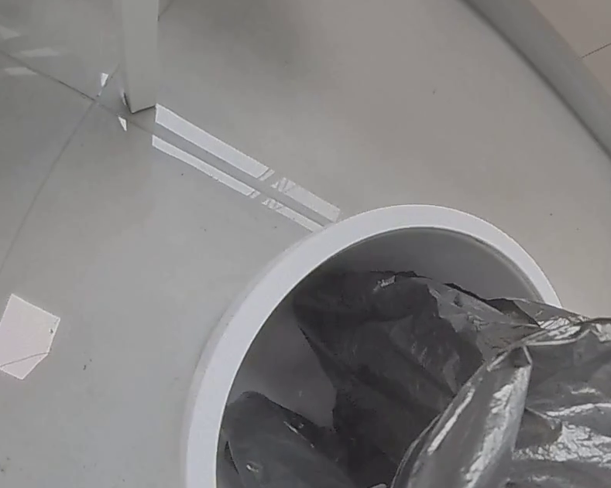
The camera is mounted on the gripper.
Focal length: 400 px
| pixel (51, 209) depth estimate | 13.4in. |
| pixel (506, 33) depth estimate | 22.8in. |
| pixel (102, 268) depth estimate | 13.8in. |
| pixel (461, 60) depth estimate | 21.2in. |
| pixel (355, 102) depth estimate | 18.3in. |
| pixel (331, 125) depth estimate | 17.7in. |
